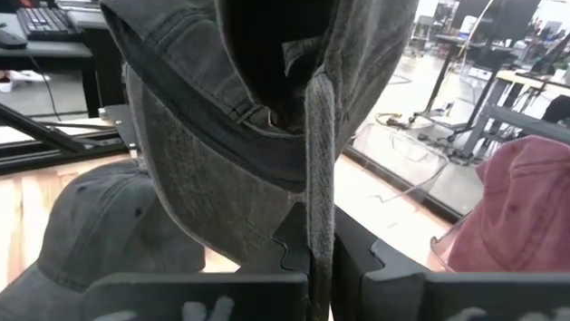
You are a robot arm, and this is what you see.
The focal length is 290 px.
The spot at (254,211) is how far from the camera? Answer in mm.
141
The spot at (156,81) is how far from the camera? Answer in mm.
126
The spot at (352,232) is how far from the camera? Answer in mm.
78
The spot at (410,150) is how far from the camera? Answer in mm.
578
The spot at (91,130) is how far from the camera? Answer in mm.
601
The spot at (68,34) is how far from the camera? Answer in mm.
952
